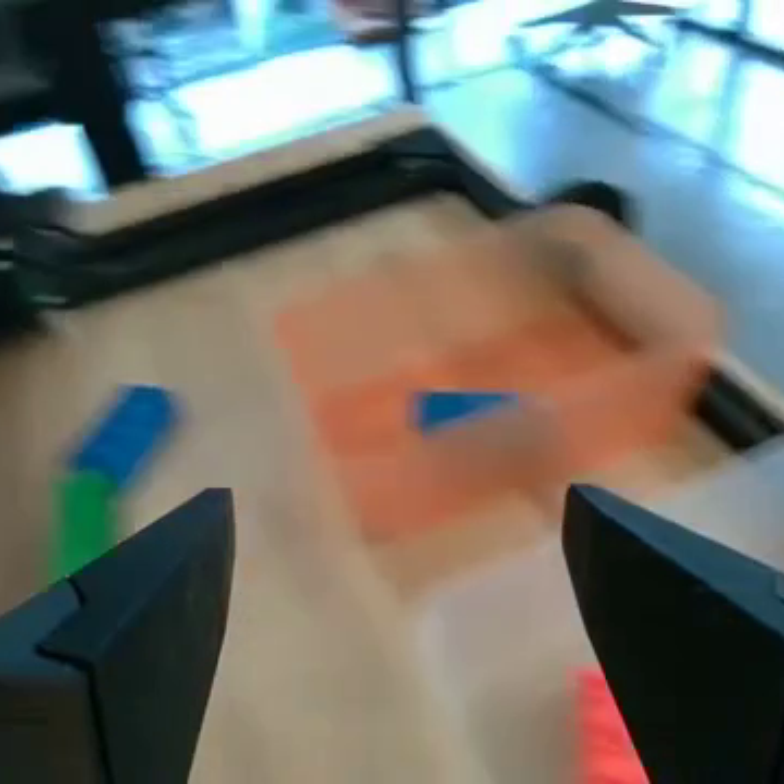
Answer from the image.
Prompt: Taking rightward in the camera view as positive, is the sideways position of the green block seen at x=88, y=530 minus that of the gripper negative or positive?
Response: negative

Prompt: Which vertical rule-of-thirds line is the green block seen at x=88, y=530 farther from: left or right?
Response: right

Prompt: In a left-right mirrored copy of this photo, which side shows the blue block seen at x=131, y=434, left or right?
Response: right

